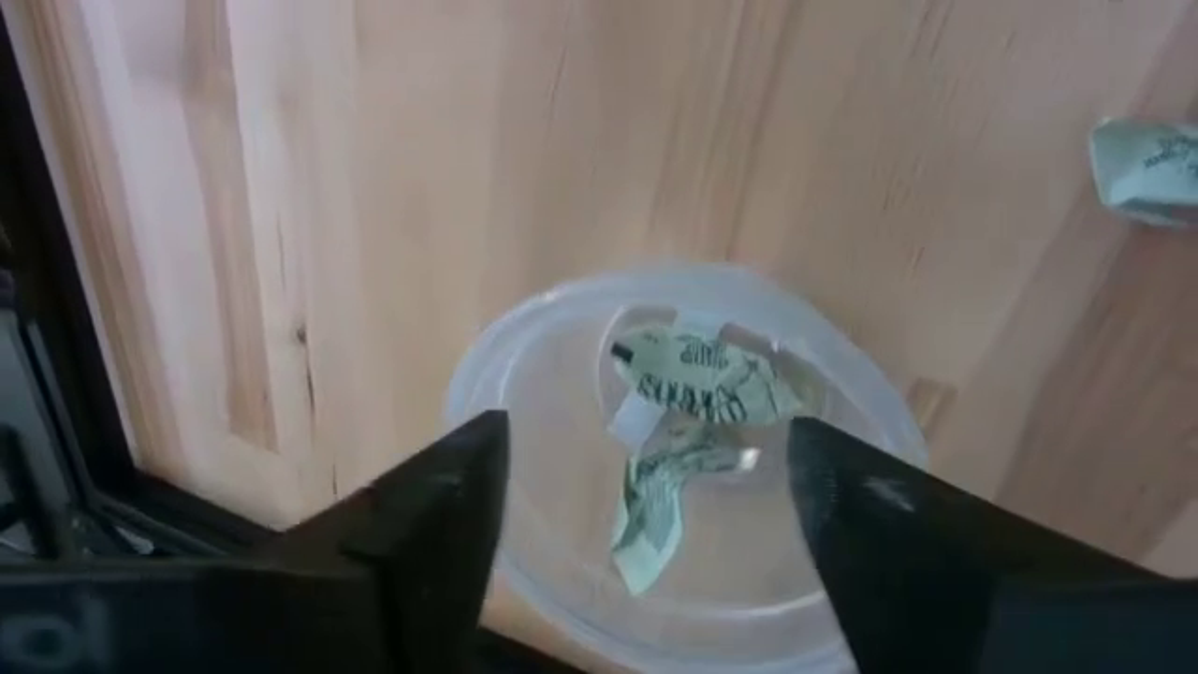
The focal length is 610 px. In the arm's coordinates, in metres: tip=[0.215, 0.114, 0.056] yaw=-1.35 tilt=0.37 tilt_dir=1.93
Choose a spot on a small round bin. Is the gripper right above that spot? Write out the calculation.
Small round bin: pixel (684, 459)
Where the gripper would land: (700, 374)
Offset right in the image ≈ -0.004 m
Offset up in the image ≈ -0.027 m
Image right, in the arm's axes = (cos(yaw), sin(yaw)) = (cos(-1.35), sin(-1.35)) = (0.219, -0.976)
Image up, in the arm's axes = (-sin(yaw), cos(yaw)) = (0.976, 0.219)
Move = offset right × image right + offset up × image up = -0.004 × (0.219, -0.976) + (-0.027) × (0.976, 0.219) = (-0.027, -0.002) m
New position = tip + move = (0.215, 0.114) + (-0.027, -0.002) = (0.188, 0.112) m
Distance to move = √((-0.027)² + (-0.002)²) = 0.027 m
Lined up (within 0.02 m)? 0.027 ≥ 0.02, so no
